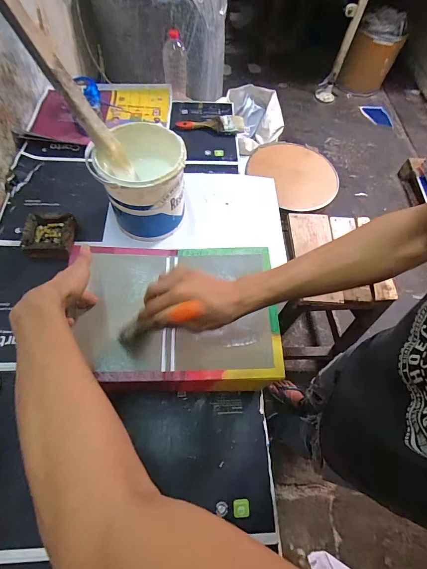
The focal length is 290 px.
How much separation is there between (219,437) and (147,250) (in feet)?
1.227

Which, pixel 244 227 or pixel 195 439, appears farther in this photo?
pixel 244 227

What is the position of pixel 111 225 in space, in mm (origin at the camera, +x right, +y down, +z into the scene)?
(-249, -144, 714)

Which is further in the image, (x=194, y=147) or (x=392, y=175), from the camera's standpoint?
(x=392, y=175)

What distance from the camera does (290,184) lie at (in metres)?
1.213

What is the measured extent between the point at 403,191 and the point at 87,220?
2.250 metres

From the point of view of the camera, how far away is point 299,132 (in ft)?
7.553

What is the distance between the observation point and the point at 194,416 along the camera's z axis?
22.07 inches

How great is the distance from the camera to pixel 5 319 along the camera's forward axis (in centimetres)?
61.9

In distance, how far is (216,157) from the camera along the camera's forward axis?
87.5 centimetres

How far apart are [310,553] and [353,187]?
2121 mm

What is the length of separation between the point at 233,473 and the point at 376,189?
2227 mm

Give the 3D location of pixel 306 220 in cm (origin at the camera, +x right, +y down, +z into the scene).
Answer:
(31.3, -21.7, 98.3)

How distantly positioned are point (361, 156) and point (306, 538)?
8.281 feet

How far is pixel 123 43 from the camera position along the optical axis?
4.115 ft

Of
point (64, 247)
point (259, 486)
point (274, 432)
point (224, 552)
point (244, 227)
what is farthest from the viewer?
point (274, 432)

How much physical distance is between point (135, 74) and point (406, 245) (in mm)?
1541

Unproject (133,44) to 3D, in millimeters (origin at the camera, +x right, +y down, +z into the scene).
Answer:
(-342, -1028, 1250)

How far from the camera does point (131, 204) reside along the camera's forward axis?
606mm

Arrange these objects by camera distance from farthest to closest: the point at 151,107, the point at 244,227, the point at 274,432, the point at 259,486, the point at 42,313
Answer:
the point at 274,432 → the point at 151,107 → the point at 244,227 → the point at 259,486 → the point at 42,313

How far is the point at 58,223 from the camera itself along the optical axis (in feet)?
2.290

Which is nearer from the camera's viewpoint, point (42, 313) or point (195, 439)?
point (42, 313)

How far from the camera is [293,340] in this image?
4.939 ft
